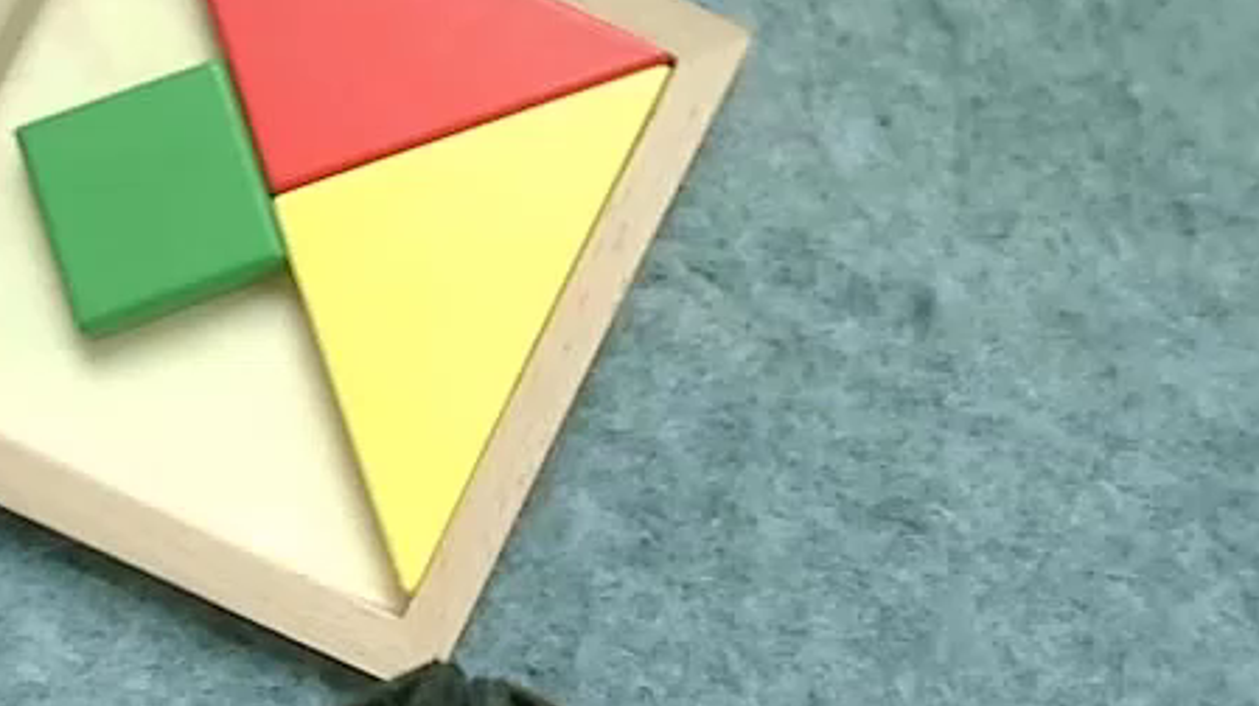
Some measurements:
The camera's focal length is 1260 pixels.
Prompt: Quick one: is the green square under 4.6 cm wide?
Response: Yes.

